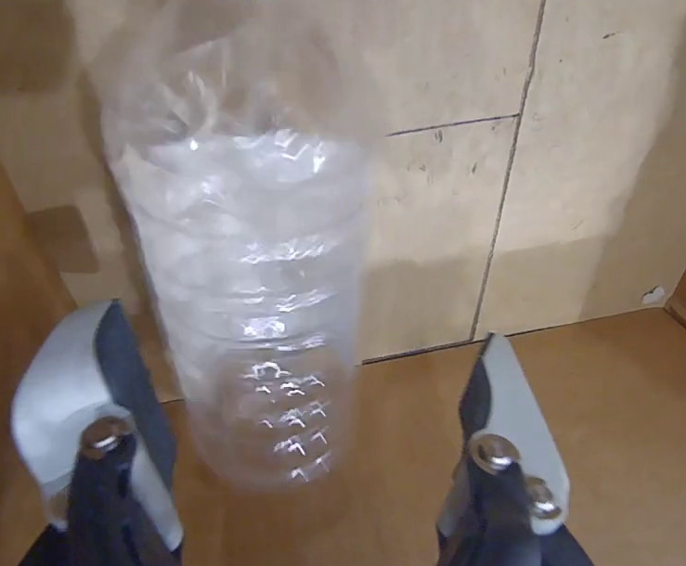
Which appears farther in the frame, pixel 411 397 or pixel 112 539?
pixel 411 397

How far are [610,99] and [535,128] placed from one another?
0.03 meters

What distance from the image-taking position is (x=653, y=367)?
0.711 ft

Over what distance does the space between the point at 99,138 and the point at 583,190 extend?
0.18 m

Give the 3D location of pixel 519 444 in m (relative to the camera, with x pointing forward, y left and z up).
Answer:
(0.094, -0.038, -0.035)

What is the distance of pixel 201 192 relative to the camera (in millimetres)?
111

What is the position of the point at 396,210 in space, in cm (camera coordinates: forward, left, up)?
(18.2, -2.1, 2.9)

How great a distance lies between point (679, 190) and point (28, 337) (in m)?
0.26

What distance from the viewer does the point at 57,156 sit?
0.14 metres

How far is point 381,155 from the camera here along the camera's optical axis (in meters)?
0.17

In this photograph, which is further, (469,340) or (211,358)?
(469,340)

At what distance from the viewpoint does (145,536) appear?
0.228 ft

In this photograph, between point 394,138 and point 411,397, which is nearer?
point 394,138

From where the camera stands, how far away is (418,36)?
5.81 inches

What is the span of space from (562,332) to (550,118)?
0.12 metres

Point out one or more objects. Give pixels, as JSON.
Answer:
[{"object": "clear bottle", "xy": [252, 257]}]

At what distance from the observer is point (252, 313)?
12.9 centimetres

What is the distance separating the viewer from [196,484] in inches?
6.79
